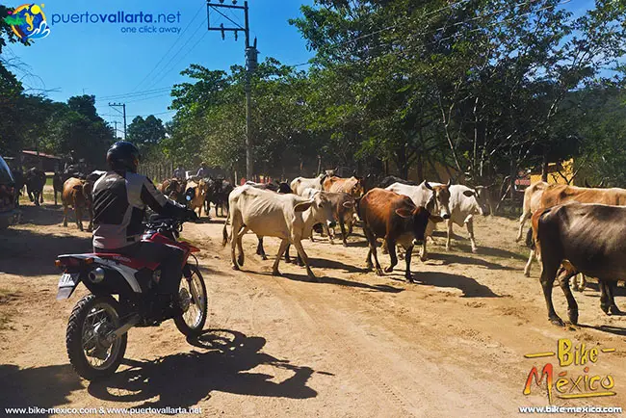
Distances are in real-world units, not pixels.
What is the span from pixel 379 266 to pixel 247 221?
290 cm

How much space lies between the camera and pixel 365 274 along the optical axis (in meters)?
9.78

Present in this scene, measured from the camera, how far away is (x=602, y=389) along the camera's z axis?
4441 mm

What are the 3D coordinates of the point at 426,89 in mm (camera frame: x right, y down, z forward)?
(4617, -4892, 19281)

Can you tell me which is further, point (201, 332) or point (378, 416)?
point (201, 332)

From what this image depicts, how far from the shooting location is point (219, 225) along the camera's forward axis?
17.7 meters

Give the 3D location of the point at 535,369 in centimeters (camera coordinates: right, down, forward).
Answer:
(228, 164, 484)

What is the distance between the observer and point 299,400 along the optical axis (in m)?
4.13

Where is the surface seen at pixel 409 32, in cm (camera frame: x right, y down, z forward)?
(406, -741, 1981)

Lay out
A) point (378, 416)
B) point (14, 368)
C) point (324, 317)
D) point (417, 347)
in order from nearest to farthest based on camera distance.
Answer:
point (378, 416) < point (14, 368) < point (417, 347) < point (324, 317)

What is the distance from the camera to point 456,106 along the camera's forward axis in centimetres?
2039

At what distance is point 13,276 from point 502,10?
17556 mm

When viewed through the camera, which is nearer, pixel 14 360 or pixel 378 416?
pixel 378 416

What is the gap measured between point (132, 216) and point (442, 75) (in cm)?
1644

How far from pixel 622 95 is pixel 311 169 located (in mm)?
21091

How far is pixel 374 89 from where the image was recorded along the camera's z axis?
1986 cm

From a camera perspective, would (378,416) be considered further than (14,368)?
No

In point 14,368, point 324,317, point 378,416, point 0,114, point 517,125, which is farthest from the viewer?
point 517,125

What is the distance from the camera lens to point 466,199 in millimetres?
12625

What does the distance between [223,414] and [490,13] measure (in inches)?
690

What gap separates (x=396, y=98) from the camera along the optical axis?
20.2 metres

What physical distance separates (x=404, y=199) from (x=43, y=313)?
22.1 ft

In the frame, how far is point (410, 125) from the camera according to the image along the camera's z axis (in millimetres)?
20984
